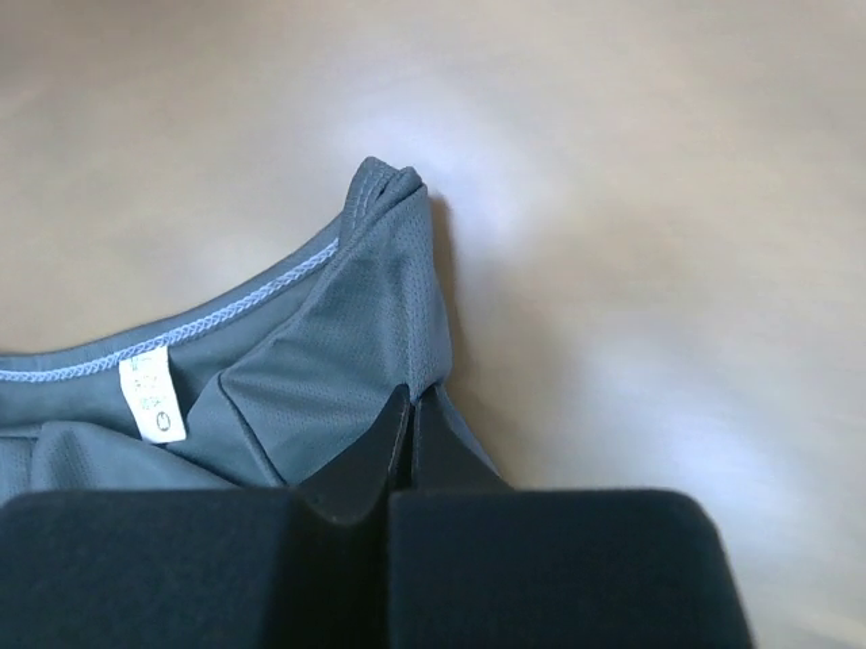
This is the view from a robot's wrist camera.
* **left/right shift for the grey cloth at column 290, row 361 (cm; count right as positive):** -3.7
* **the grey cloth forward separation from fingertips along the gripper's pointing direction (cm):** 1.3
